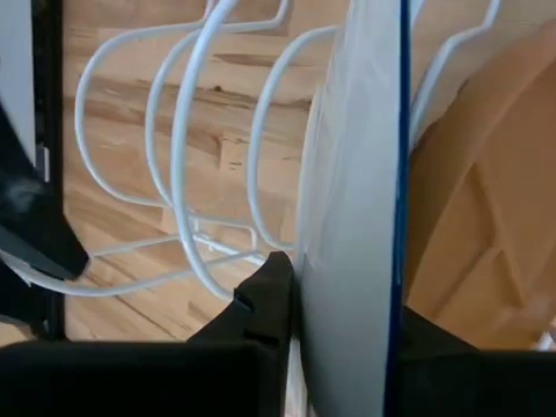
> how far point (x=137, y=263) from the tan-brown divided plate at (x=516, y=184)
[A] 38.8 centimetres
[B] 22.9 centimetres
A
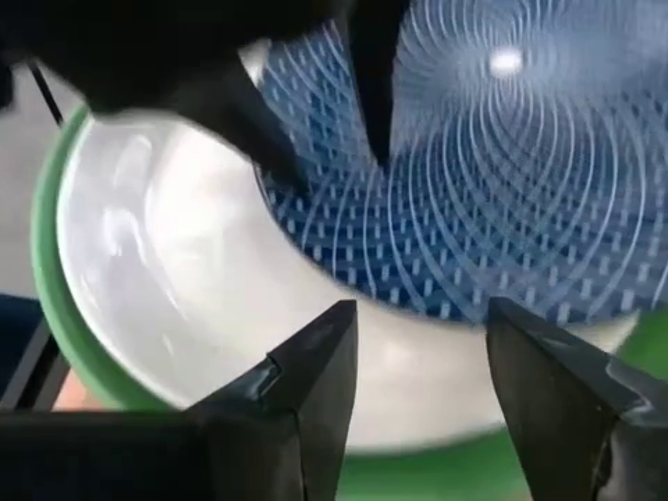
> how far the green plate at (x=53, y=265) from the white plate at (x=171, y=265)
[A] 2.8 centimetres
[B] 4.1 centimetres
B
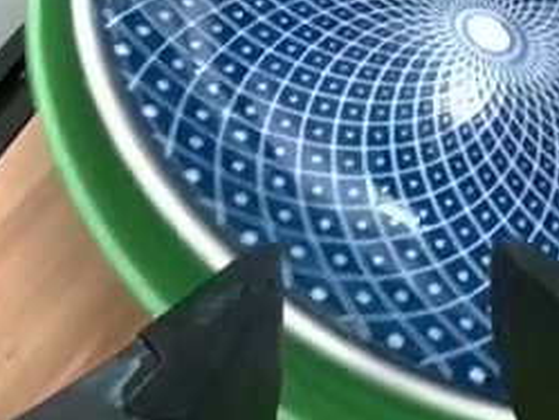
> how far point (x=459, y=10) from the dark blue patterned plate at (x=468, y=50)
Give it in cm.
1.8 centimetres
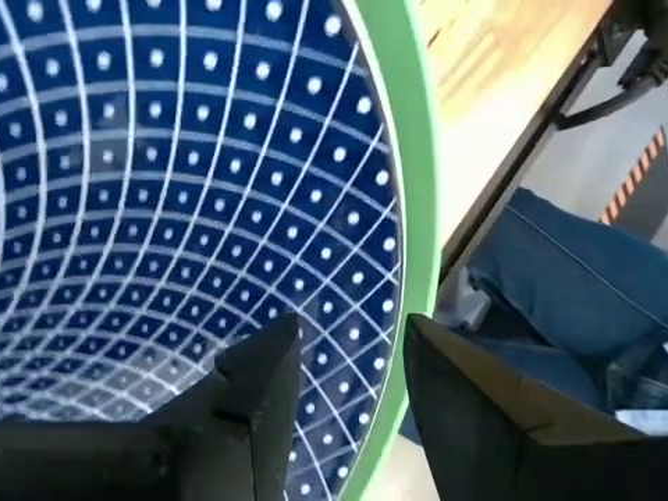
> how far point (x=279, y=473) from point (x=391, y=355)
[A] 7.0 centimetres
[B] 15.2 centimetres
A
